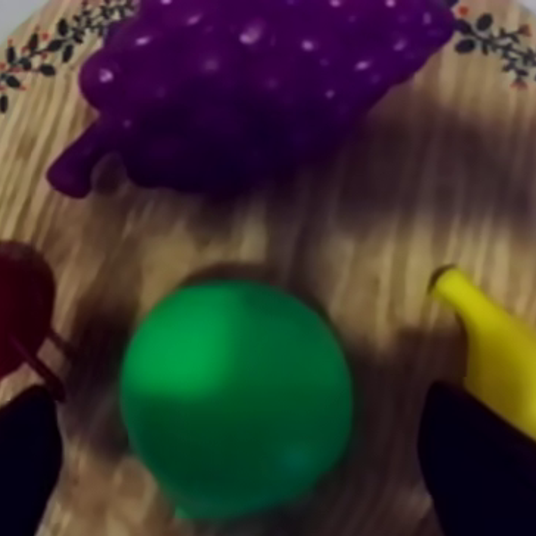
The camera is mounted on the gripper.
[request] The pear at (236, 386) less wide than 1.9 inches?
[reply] no
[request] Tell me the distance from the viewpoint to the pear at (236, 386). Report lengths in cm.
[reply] 13.4
